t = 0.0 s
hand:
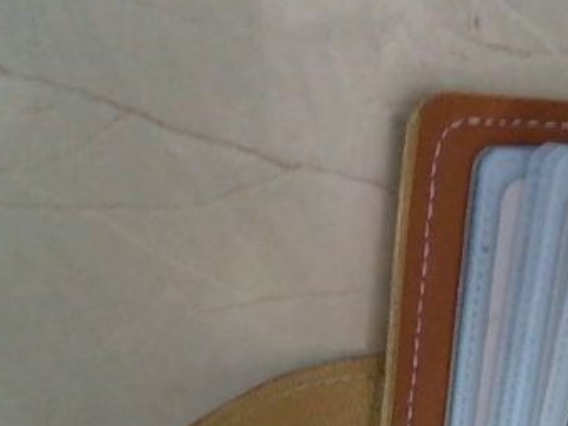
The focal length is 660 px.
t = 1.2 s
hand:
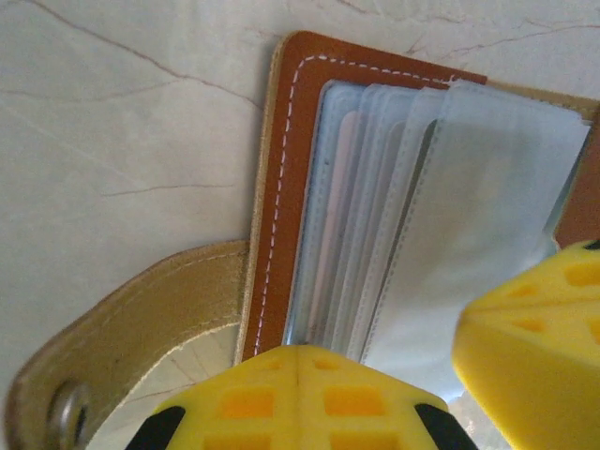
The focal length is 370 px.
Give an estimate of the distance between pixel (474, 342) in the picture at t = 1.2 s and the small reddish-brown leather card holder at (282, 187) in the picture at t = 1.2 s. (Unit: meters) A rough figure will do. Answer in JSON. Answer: {"answer_m": 0.05}
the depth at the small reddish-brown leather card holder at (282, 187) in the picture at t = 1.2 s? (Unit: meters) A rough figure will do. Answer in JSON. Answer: {"answer_m": 0.07}
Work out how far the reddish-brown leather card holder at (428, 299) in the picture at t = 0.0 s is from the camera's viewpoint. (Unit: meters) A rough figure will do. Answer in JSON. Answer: {"answer_m": 0.10}
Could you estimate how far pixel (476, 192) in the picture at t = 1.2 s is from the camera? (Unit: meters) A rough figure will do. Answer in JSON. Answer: {"answer_m": 0.09}
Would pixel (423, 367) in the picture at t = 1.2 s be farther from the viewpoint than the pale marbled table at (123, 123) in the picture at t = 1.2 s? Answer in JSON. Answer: {"answer": true}
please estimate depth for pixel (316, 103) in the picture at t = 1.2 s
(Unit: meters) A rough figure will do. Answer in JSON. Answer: {"answer_m": 0.07}
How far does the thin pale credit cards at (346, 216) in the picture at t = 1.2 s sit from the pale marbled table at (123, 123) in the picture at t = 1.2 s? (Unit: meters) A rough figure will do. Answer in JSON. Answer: {"answer_m": 0.05}
